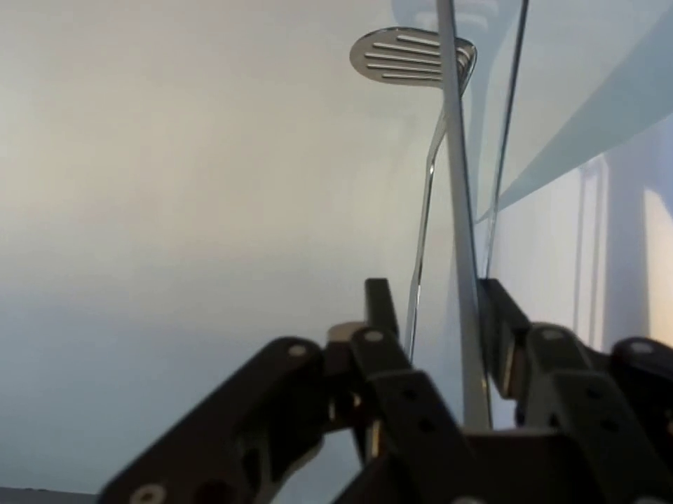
Is a slotted turner visible? Reply YES or NO.

YES.

I want to know how far point (613, 279) is from point (121, 68). Report lengths in millimetres. Number only.

450

In this picture, how far from the camera is point (596, 139)? Report lengths in millimetres. Number only.

459

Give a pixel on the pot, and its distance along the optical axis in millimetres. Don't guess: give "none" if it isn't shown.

none

